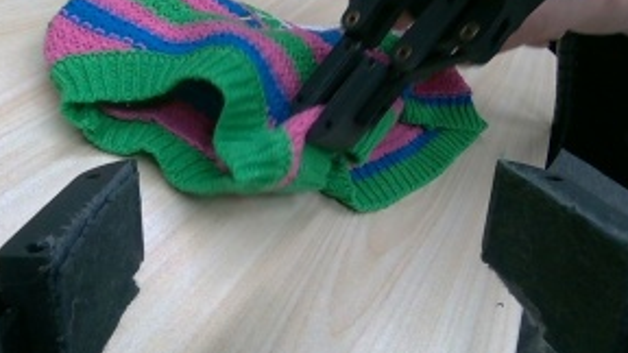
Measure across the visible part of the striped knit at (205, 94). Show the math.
Actual size ~ 19.6 cm
Opposite edges: (47, 47), (446, 166)
Size in pixels = sqrt((446 - 47)**2 + (166 - 47)**2) = 416 px
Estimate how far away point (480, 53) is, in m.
0.158
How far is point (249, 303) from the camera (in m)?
0.166
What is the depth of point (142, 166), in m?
0.190
